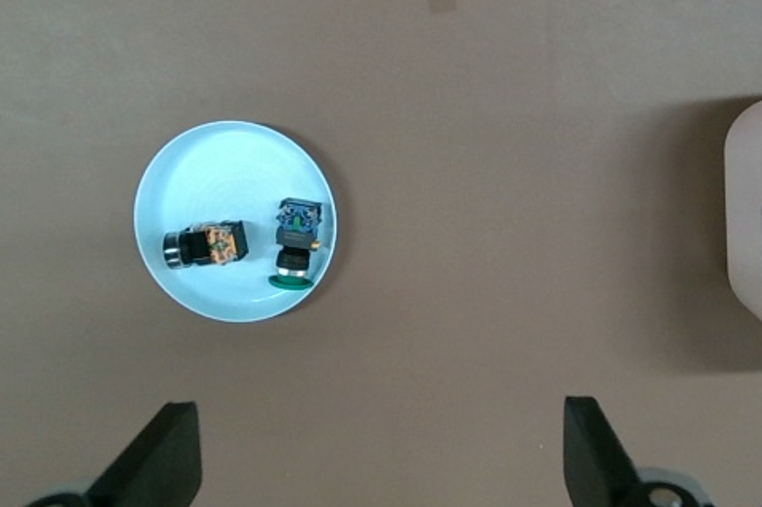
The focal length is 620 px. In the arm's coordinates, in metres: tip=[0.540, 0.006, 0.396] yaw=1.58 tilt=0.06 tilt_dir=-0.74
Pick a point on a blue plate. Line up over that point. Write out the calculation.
Blue plate: pixel (228, 163)
Going straight down, the gripper lands at: (430, 188)
Gap right in the picture ~ -0.184 m
Gap up in the picture ~ 0.027 m
Picture right, in the arm's axes = (cos(yaw), sin(yaw)) = (cos(1.58), sin(1.58)) = (-0.009, 1.000)
Picture up, in the arm's axes = (-sin(yaw), cos(yaw)) = (-1.000, -0.009)
Move = gap right * picture right + gap up * picture up = -0.184 * (-0.009, 1.000) + 0.027 * (-1.000, -0.009) = (-0.025, -0.184) m
Goal = tip + move = (0.540, 0.006) + (-0.025, -0.184) = (0.515, -0.178) m
Length of the move = sqrt((-0.025)**2 + (-0.184)**2) = 0.186 m
Lined up already (within 0.02 m)? 0.186 >= 0.02, so no
